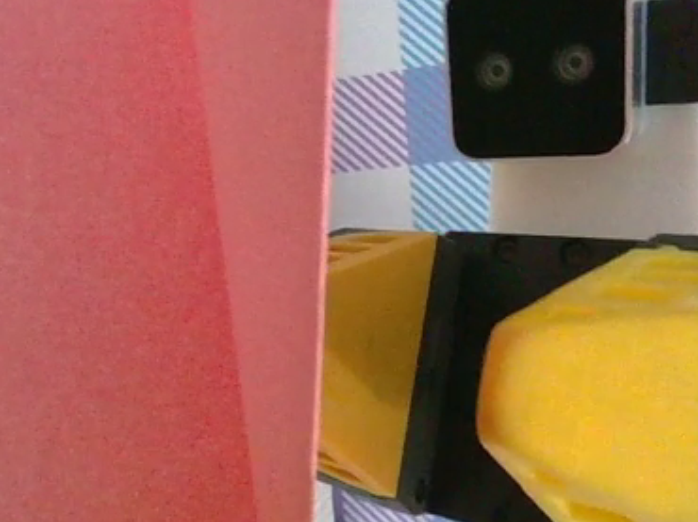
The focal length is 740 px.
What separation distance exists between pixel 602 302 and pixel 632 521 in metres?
0.03

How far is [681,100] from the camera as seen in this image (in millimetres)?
169

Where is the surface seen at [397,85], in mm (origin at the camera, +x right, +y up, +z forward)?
(42, 159, 688)

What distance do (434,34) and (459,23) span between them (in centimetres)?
51.9

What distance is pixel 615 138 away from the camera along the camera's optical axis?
172mm

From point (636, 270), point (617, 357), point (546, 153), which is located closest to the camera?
point (617, 357)

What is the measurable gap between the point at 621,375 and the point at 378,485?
0.07m

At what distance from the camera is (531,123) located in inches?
7.11

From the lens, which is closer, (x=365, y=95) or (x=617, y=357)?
(x=617, y=357)

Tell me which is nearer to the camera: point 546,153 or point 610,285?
point 610,285

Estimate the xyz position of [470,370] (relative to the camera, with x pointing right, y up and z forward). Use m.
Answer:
(0.028, -0.026, 0.177)

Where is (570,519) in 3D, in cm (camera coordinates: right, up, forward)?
(3.3, -3.9, 11.3)

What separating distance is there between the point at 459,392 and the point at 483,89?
0.07 m

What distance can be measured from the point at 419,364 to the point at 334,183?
1.805 feet

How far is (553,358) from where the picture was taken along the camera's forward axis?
0.316ft

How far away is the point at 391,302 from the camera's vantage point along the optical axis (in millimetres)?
154

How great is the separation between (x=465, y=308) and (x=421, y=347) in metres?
0.02

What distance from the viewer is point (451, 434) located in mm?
175

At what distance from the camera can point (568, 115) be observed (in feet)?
0.58

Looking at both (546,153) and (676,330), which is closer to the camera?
(676,330)

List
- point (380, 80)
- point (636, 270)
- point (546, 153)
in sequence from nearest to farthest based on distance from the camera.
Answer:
point (636, 270) → point (546, 153) → point (380, 80)

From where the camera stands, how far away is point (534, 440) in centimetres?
9.5

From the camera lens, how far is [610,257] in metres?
0.16
